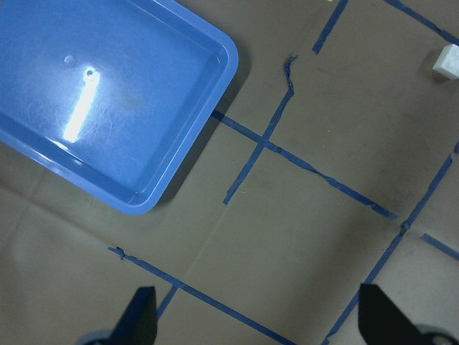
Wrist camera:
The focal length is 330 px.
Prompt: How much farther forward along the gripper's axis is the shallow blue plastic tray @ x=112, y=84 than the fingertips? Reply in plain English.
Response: The gripper's remaining advance to be level with the shallow blue plastic tray @ x=112, y=84 is 30.4 cm.

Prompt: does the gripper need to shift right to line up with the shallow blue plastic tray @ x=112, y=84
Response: Nope.

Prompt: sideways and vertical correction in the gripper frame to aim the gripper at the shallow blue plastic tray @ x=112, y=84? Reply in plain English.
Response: To center the shallow blue plastic tray @ x=112, y=84 on the tool axis, the gripper moves 17.2 cm left and 14.3 cm up.

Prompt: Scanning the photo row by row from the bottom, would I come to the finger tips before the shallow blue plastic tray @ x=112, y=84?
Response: Yep.

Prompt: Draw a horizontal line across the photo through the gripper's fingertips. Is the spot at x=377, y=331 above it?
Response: Nope.

